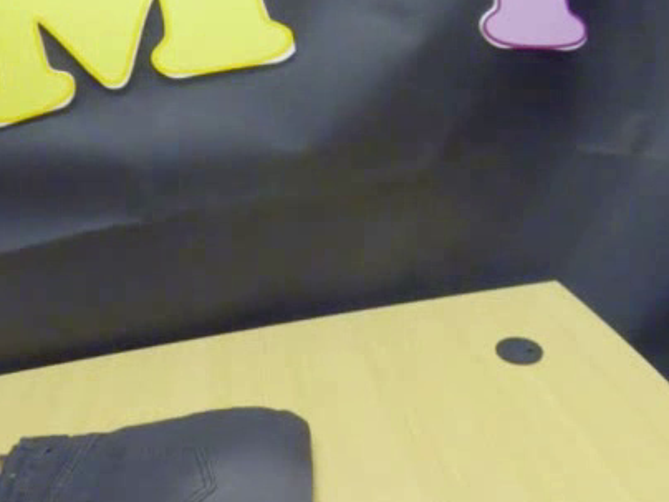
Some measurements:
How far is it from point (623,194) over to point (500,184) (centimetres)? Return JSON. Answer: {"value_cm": 21.2}
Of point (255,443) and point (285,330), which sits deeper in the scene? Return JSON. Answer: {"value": "point (285,330)"}
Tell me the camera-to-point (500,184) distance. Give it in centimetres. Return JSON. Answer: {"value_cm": 66.1}
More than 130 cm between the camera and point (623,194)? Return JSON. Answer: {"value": false}
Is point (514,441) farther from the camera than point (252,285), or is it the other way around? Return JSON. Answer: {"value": "point (252,285)"}
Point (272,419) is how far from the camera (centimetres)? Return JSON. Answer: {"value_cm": 42.9}
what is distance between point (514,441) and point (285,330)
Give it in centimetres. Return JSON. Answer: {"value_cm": 32.7}
